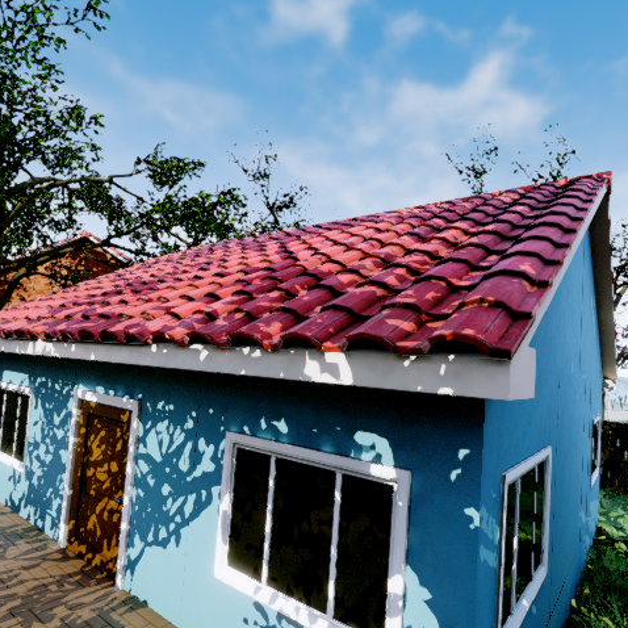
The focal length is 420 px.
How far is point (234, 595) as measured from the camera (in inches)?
150

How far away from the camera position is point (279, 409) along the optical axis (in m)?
3.79

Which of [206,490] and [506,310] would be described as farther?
[206,490]

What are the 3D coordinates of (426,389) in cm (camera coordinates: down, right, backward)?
(43, 63, -228)

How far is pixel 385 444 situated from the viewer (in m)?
3.07

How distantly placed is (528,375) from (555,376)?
2890 mm

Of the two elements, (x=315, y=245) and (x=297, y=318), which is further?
(x=315, y=245)

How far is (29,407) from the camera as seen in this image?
731 cm

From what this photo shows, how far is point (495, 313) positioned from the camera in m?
2.35

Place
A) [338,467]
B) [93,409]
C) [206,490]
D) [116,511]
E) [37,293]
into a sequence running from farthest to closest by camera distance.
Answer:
[37,293] → [93,409] → [116,511] → [206,490] → [338,467]

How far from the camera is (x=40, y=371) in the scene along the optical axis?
7.29 m

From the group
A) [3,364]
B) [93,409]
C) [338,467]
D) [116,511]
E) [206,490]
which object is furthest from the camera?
[3,364]

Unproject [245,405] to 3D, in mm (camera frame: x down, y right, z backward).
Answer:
(899, -660, -4081)

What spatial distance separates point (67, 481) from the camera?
610 centimetres

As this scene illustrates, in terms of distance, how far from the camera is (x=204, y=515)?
4232 mm

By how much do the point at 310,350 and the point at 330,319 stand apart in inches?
11.0

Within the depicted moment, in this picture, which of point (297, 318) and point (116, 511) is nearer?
point (297, 318)

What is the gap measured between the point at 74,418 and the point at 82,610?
2582 mm

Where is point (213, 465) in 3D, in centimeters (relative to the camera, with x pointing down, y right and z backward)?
(155, -101, -425)

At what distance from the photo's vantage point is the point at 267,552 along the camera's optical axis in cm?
365

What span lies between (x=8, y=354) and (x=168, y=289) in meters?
4.39

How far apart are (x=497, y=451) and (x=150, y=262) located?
10.2 metres

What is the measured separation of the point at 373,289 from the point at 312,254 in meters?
2.45
